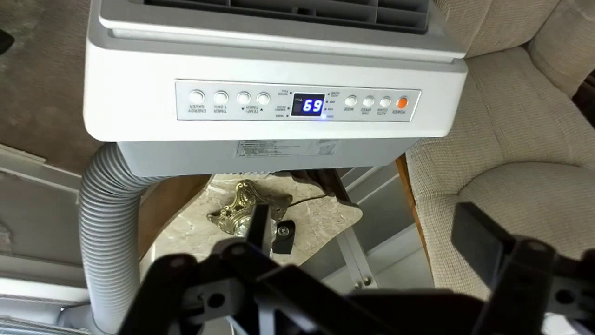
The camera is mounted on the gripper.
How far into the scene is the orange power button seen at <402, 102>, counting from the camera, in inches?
18.0
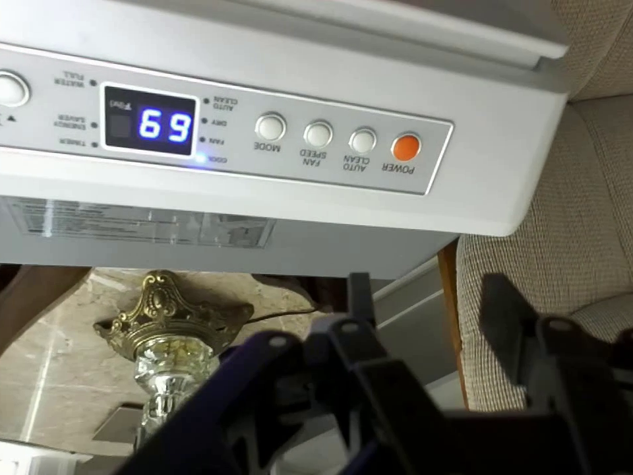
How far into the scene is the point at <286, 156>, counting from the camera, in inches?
10.3
